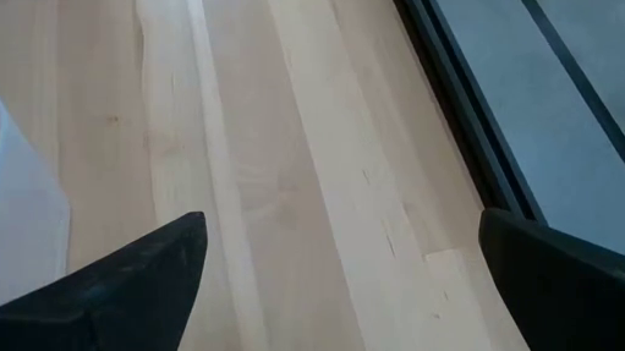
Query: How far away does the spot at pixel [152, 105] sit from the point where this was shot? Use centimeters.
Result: 24.1
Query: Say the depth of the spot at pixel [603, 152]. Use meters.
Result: 1.375
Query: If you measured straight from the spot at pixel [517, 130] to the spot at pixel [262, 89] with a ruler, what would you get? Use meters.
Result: 1.312
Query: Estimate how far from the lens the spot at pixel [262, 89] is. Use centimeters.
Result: 25.9
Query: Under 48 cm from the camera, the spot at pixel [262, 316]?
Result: yes
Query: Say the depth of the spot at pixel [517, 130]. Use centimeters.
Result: 135.1
